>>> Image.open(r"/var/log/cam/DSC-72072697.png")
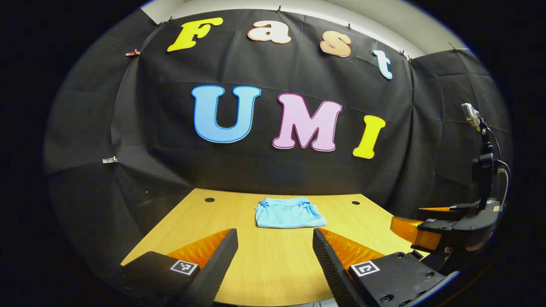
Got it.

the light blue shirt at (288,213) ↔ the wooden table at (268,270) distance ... 36.0 centimeters
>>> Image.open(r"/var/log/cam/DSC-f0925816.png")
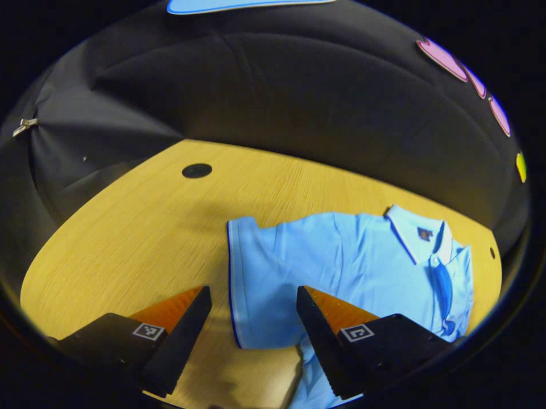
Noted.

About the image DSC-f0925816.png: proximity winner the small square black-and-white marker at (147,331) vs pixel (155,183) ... The small square black-and-white marker at (147,331)
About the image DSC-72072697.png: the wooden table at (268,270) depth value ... 32.1 centimeters
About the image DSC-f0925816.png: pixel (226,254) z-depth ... 17.1 centimeters
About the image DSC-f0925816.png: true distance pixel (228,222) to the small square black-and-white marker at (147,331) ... 16.1 centimeters
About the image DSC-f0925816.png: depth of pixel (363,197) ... 27.5 centimeters
